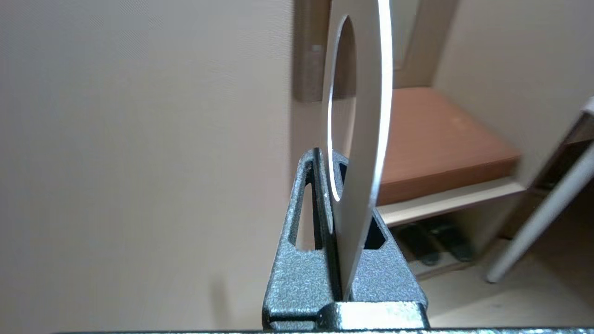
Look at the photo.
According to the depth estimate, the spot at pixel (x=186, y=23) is 24.7cm from the camera.
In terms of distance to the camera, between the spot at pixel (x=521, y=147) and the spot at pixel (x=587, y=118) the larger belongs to the spot at pixel (x=521, y=147).
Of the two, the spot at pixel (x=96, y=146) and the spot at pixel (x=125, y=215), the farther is the spot at pixel (x=125, y=215).
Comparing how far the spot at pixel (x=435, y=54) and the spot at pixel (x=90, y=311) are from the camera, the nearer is the spot at pixel (x=90, y=311).
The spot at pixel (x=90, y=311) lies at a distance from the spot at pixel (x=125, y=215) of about 19.8cm.
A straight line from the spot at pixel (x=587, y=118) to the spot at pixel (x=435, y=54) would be 47.9cm long.
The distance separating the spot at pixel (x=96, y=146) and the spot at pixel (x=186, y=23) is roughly 14.5cm.
